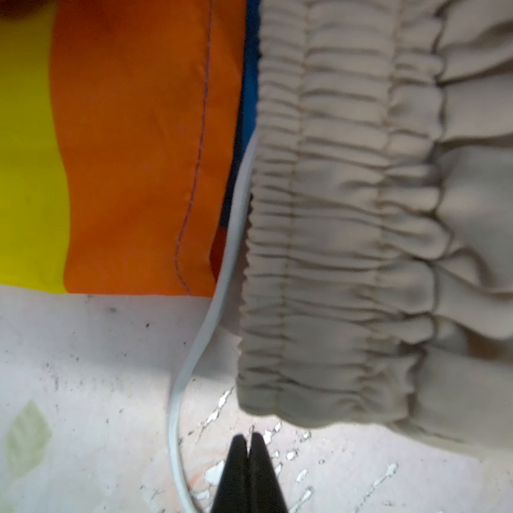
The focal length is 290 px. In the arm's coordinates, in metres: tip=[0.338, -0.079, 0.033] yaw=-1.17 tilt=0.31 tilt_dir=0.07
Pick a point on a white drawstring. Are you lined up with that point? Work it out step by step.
White drawstring: at (201, 337)
Spot straight below the gripper: (237, 398)
Error right in the image ~ -0.014 m
Error up in the image ~ 0.026 m
Image right, in the arm's axes = (cos(yaw), sin(yaw)) = (cos(-1.17), sin(-1.17)) = (0.390, -0.921)
Image up, in the arm's axes = (-sin(yaw), cos(yaw)) = (0.921, 0.390)
Move = error right * image right + error up * image up = -0.014 * (0.390, -0.921) + 0.026 * (0.921, 0.390) = (0.018, 0.023) m
New position = tip + move = (0.338, -0.079) + (0.018, 0.023) = (0.356, -0.056) m
Length of the move = sqrt(0.018**2 + 0.023**2) = 0.029 m
Lined up (within 0.02 m)? 0.029 >= 0.02, so no
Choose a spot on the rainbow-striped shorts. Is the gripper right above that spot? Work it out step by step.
Rainbow-striped shorts: at (134, 155)
Spot straight below the gripper: (237, 398)
Error right in the image ~ -0.030 m
Error up in the image ~ 0.083 m
Image right, in the arm's axes = (cos(yaw), sin(yaw)) = (cos(-1.17), sin(-1.17)) = (0.390, -0.921)
Image up, in the arm's axes = (-sin(yaw), cos(yaw)) = (0.921, 0.390)
Move = error right * image right + error up * image up = -0.030 * (0.390, -0.921) + 0.083 * (0.921, 0.390) = (0.065, 0.060) m
New position = tip + move = (0.338, -0.079) + (0.065, 0.060) = (0.403, -0.019) m
Length of the move = sqrt(0.065**2 + 0.060**2) = 0.088 m
Lined up (within 0.02 m)? 0.088 >= 0.02, so no
